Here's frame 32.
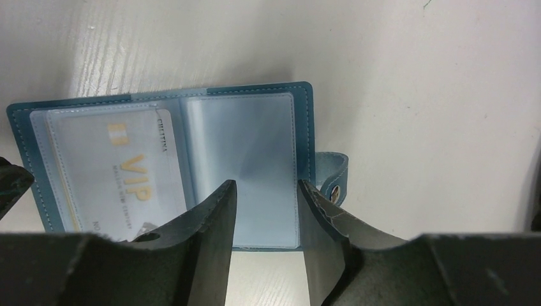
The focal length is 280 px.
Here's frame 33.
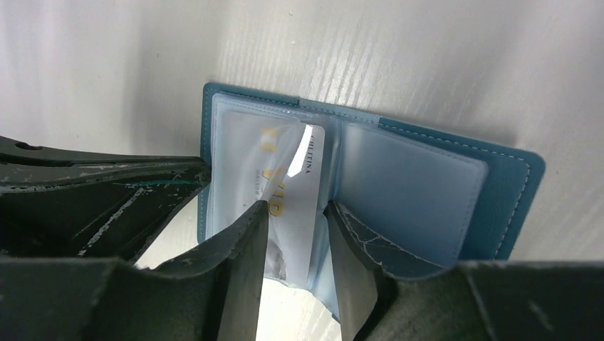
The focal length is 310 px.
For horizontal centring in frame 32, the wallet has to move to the right.
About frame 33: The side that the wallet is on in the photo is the right.
